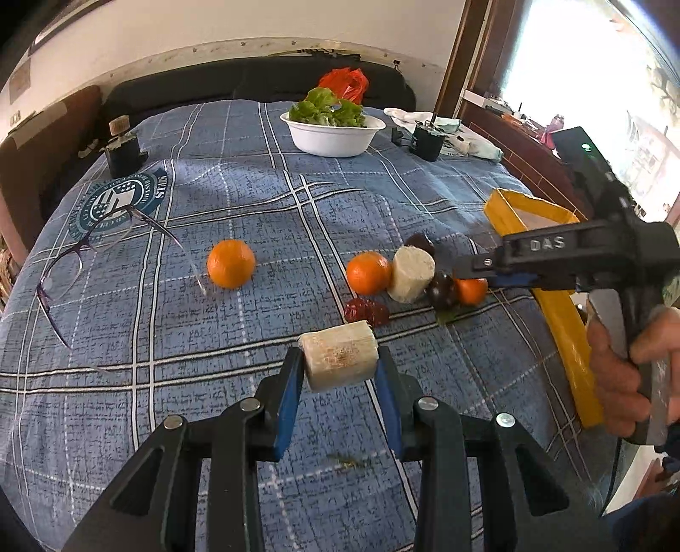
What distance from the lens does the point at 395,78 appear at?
1.16 meters

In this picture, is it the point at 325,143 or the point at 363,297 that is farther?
the point at 325,143

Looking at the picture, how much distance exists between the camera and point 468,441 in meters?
0.06

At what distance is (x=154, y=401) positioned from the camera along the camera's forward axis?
0.12 m

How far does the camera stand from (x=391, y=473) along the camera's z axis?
4.79 inches

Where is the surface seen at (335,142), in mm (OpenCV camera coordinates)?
(-3, -189, 305)

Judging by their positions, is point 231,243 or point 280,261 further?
point 280,261

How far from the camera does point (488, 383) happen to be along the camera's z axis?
0.546ft

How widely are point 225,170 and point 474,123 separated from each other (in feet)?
4.60

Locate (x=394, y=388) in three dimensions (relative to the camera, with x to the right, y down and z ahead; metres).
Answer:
(0.020, 0.037, 0.087)

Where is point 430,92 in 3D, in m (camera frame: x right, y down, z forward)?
(0.612, -1.292, 1.307)

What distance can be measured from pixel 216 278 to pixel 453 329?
185mm

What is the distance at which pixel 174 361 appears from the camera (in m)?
0.14

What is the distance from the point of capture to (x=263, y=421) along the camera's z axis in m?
0.07

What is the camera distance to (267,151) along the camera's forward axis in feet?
1.09

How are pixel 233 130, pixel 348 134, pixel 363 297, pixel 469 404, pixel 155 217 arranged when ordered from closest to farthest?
pixel 469 404 → pixel 363 297 → pixel 155 217 → pixel 348 134 → pixel 233 130

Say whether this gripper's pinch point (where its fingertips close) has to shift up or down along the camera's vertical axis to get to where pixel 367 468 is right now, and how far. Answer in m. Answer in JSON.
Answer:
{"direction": "down", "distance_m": 0.071}

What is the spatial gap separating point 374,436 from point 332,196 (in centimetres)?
21.1

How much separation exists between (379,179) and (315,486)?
1.105 ft

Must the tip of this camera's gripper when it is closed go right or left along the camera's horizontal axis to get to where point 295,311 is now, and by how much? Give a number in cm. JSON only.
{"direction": "left", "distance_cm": 3.1}

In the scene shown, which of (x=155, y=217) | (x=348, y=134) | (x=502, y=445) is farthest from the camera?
(x=348, y=134)

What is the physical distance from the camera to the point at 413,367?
170 millimetres

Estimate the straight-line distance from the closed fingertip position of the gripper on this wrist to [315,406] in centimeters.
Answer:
4.2

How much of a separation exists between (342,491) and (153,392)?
130 mm

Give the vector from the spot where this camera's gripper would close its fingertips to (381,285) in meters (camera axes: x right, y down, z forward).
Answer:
(0.032, -0.035, 0.060)

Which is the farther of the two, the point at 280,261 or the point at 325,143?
the point at 325,143

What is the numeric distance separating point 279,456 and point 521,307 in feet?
0.86
